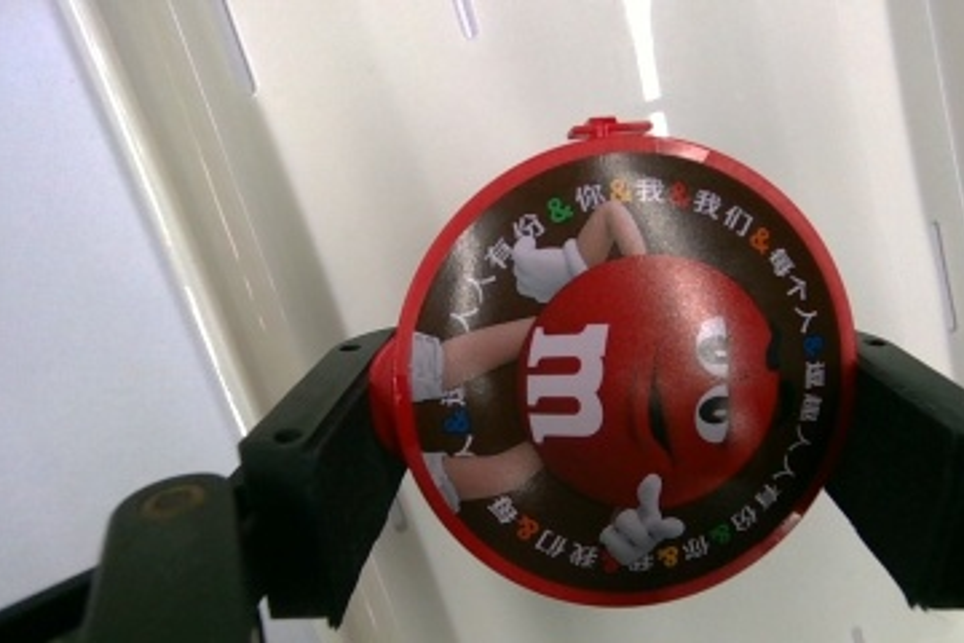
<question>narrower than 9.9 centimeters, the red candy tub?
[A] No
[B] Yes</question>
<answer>[B] Yes</answer>
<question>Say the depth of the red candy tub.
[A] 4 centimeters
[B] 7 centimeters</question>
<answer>[B] 7 centimeters</answer>
